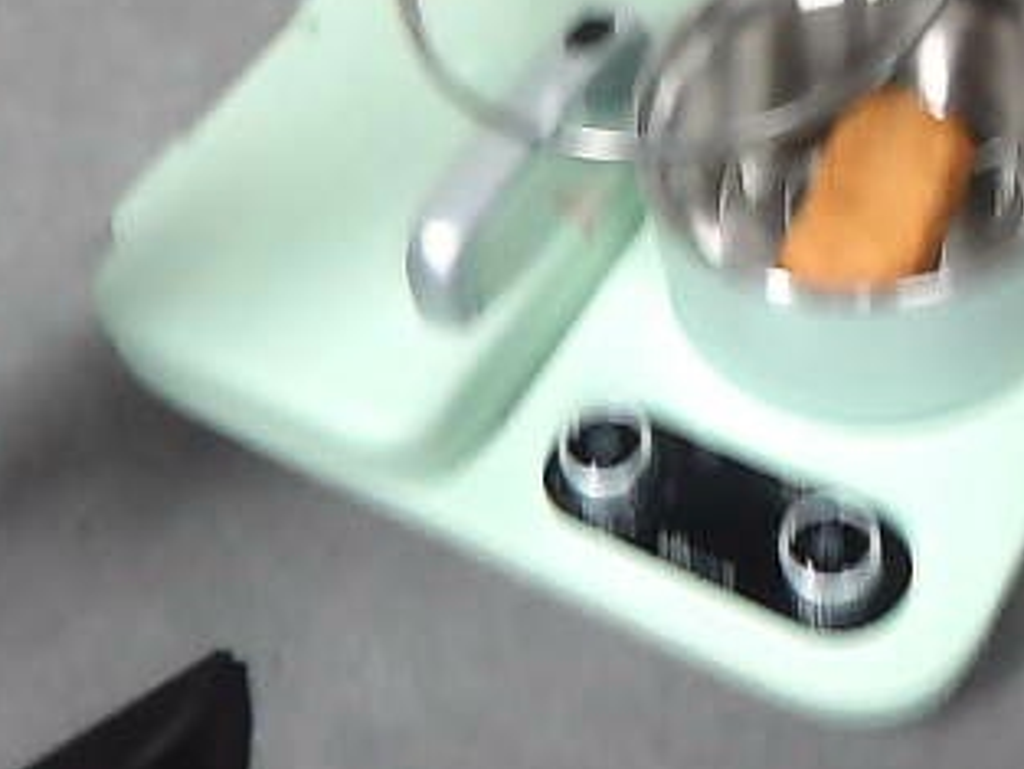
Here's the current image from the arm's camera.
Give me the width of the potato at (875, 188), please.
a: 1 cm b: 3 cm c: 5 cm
c: 5 cm
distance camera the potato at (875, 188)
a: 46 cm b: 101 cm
a: 46 cm
